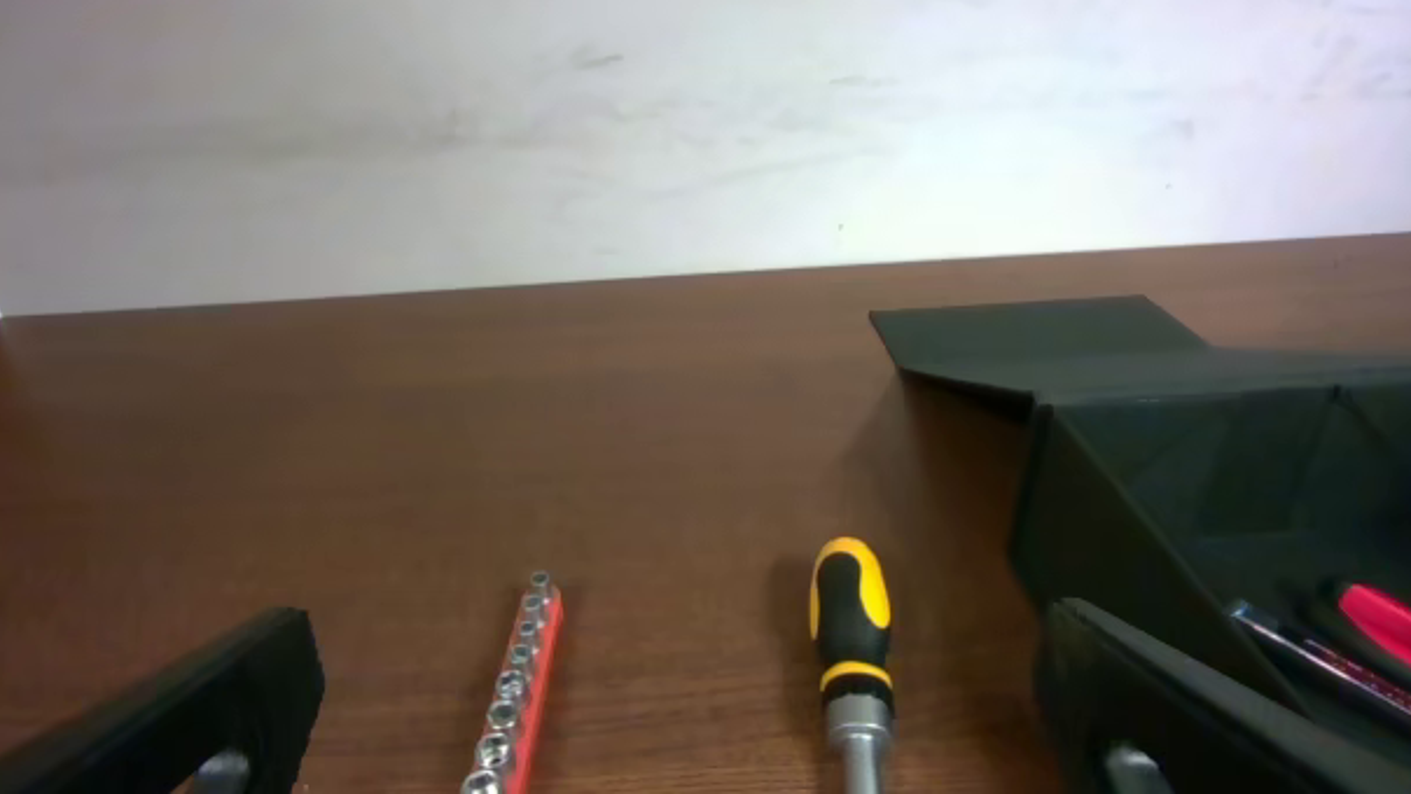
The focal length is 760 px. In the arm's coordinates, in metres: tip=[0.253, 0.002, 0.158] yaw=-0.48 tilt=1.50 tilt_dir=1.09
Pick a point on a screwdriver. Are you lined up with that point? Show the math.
Screwdriver: at (849, 587)
Spot straight below the gripper: below the picture
Gap right in the picture ≈ 0.058 m
Gap up in the picture ≈ 0.144 m
Picture right, in the arm's axes = (cos(yaw), sin(yaw)) = (cos(-0.48), sin(-0.48)) = (0.887, -0.462)
Picture up, in the arm's axes = (-sin(yaw), cos(yaw)) = (0.462, 0.887)
Move = gap right × picture right + gap up × picture up = 0.058 × (0.887, -0.462) + 0.144 × (0.462, 0.887) = (0.118, 0.101) m
Goal = tip + move = (0.253, 0.002) + (0.118, 0.101) = (0.371, 0.103) m
Distance to move = √(0.118² + 0.101²) = 0.155 m
Lined up (within 0.02 m)? 0.155 ≥ 0.02, so no
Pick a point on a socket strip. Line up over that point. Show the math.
Socket strip: at (517, 711)
Spot straight below the gripper: below the picture
Gap right in the picture ≈ -0.062 m
Gap up in the picture ≈ 0.101 m
Picture right, in the arm's axes = (cos(yaw), sin(yaw)) = (cos(-0.48), sin(-0.48)) = (0.887, -0.462)
Picture up, in the arm's axes = (-sin(yaw), cos(yaw)) = (0.462, 0.887)
Move = gap right × picture right + gap up × picture up = -0.062 × (0.887, -0.462) + 0.101 × (0.462, 0.887) = (-0.008, 0.118) m
Goal = tip + move = (0.253, 0.002) + (-0.008, 0.118) = (0.245, 0.120) m
Distance to move = √((-0.008)² + 0.118²) = 0.118 m
Lined up before moving (within 0.02 m)? 0.118 ≥ 0.02, so no
